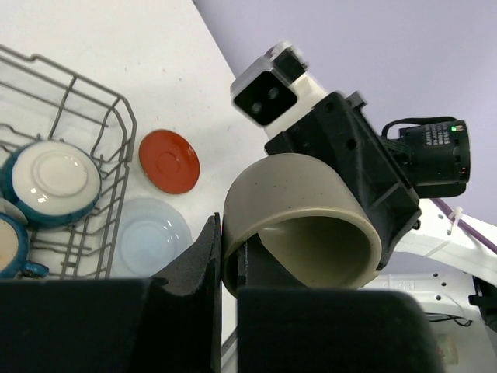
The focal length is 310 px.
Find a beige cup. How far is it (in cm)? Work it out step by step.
Position in the image: (289, 198)
Endpoints: (223, 226), (367, 218)
Size in pixels = √((367 - 223)² + (226 - 218)²) = 144 px
Actual size ≈ 5.6 cm
Distance from the camera = focal length × actual size / size in pixels = 310 × 5.6 / 144 = 12.1 cm
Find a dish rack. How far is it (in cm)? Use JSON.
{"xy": [49, 102], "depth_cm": 44.1}
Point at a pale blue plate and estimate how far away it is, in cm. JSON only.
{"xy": [154, 233], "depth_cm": 48.3}
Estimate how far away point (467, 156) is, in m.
0.251
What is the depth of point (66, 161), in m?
0.363
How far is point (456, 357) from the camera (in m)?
0.828
